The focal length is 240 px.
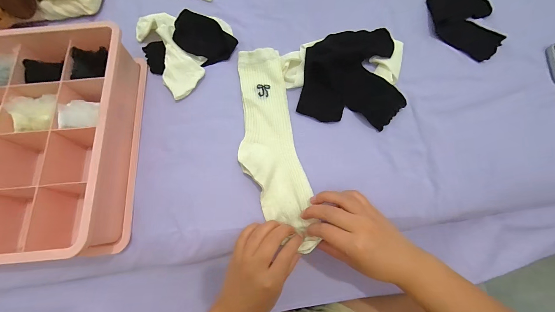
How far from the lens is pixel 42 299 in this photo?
1.176 feet

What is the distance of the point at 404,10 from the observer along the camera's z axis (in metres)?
0.43

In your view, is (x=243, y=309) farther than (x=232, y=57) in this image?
No

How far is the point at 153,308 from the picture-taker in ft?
1.22

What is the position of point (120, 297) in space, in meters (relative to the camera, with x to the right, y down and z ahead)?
(-0.239, 0.216, 0.368)

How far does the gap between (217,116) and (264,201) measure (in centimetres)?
14.9

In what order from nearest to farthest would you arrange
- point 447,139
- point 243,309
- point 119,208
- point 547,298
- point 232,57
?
point 243,309, point 119,208, point 447,139, point 232,57, point 547,298

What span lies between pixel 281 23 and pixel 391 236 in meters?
0.38

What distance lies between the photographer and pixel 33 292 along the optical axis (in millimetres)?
354

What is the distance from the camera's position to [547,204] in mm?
368

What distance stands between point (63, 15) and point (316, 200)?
1.734 feet

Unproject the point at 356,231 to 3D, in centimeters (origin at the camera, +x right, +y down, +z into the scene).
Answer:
(8.8, 8.4, 27.0)

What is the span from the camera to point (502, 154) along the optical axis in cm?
33.7

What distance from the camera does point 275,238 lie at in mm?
295

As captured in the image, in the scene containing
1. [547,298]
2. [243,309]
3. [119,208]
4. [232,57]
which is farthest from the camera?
[547,298]

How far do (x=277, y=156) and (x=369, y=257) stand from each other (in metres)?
0.17

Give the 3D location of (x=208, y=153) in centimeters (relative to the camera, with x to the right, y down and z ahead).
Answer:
(-10.0, -0.4, 35.2)

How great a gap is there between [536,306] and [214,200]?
3.411 ft

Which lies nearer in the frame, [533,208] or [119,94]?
[119,94]

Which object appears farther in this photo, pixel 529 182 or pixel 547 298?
pixel 547 298

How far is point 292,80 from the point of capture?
0.38 m

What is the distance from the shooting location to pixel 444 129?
35.4cm

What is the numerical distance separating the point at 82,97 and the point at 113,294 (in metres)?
0.30
